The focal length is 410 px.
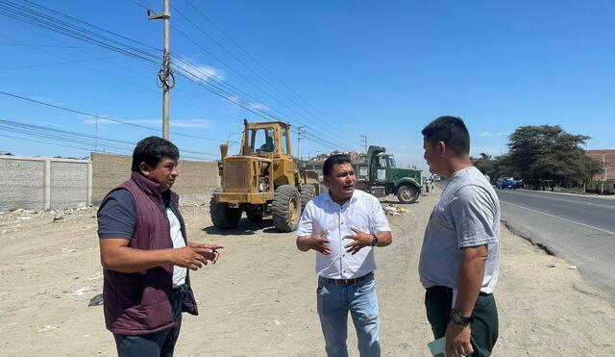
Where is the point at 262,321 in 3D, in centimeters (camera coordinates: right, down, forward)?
(-49, 156, 447)

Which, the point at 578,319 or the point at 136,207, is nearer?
the point at 136,207

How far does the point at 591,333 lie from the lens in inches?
162

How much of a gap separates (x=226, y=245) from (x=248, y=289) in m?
3.45

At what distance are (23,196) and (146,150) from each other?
14802 mm

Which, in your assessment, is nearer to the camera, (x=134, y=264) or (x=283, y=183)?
(x=134, y=264)

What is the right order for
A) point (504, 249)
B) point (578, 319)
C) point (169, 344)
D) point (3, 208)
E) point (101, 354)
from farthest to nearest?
1. point (3, 208)
2. point (504, 249)
3. point (578, 319)
4. point (101, 354)
5. point (169, 344)

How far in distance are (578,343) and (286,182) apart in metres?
8.33

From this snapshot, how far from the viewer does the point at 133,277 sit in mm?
1969

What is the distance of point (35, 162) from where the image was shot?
47.2 ft

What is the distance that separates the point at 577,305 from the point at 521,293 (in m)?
0.66

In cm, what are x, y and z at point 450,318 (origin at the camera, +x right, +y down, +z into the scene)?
(74, 72, 212)

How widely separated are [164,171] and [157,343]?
88 centimetres

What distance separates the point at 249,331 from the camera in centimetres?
420

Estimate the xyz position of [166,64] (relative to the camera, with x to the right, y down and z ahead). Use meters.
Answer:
(-5.68, -4.57, 16.53)

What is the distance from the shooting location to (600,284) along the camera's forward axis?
6020 millimetres

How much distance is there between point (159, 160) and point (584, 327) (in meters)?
4.56

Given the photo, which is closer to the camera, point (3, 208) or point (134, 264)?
point (134, 264)

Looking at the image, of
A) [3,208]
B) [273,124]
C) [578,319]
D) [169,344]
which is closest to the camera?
[169,344]

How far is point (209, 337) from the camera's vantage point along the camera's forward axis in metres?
4.05

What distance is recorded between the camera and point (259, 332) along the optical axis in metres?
4.18

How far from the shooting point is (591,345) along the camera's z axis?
381 centimetres

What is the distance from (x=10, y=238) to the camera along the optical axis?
984 cm
